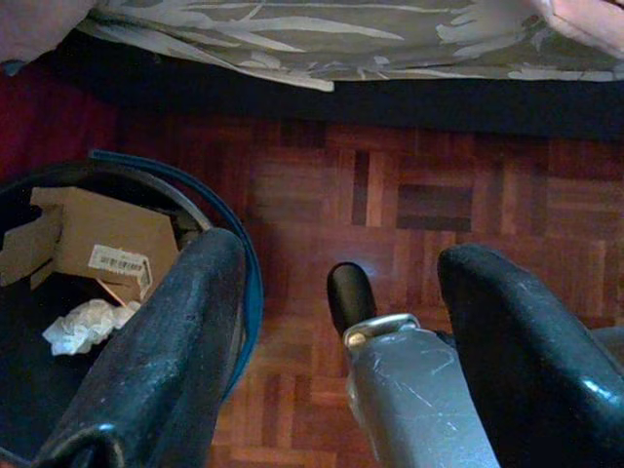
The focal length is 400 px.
Work out whether the spot at pixel [604, 35] or the bin located at [117, 219] is the more distant one. Answer in a sentence.
My answer is the bin located at [117, 219].

Which is the more distant of the spot at pixel [39, 255] and the spot at pixel [537, 236]? Answer in a sentence.
That's the spot at pixel [537, 236].

How far from the camera would you say the spot at pixel [406, 342] is, in m? Tell me briefly.
Maybe 0.252 metres.

